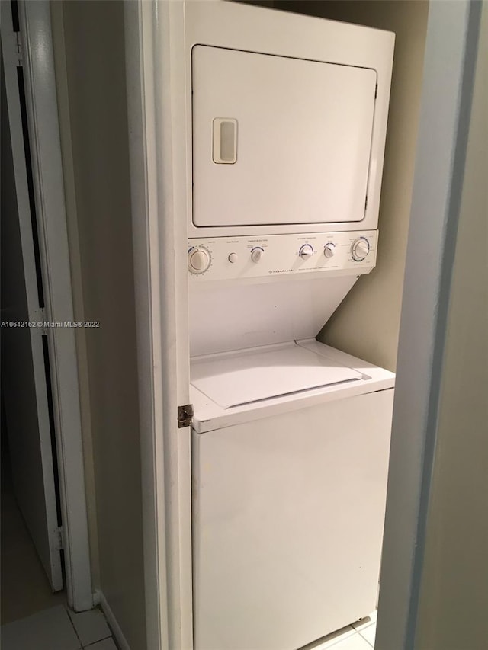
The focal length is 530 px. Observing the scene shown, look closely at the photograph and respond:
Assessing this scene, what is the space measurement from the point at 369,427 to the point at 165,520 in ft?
2.25

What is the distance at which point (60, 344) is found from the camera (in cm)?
168

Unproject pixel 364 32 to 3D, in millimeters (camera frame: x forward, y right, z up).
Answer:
(1469, 337, 816)

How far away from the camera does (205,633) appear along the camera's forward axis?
1.52 meters

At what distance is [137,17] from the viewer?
1039 mm

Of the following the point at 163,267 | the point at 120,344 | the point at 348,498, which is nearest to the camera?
the point at 163,267

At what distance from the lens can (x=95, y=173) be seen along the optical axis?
140 cm

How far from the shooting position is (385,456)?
5.64ft

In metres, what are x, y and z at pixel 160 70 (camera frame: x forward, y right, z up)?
(1.07, -0.17, 0.52)

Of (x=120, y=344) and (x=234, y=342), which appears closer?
(x=120, y=344)

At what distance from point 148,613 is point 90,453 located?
1.88ft

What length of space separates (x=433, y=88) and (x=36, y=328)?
1.44 meters

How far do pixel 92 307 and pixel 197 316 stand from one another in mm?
320

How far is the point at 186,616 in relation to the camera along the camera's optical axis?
147 centimetres

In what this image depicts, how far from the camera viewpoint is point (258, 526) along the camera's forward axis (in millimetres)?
1518

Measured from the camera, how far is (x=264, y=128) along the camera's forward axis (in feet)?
4.56

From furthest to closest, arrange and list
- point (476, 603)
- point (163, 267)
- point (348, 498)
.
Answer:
point (348, 498) > point (163, 267) > point (476, 603)

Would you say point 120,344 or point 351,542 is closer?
point 120,344

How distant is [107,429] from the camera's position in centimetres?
164

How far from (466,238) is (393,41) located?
47.8 inches

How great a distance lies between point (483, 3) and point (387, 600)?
74 cm

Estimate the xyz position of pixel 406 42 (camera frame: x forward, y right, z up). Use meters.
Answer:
(1.55, 0.48, 0.83)

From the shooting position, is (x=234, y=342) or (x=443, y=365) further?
(x=234, y=342)
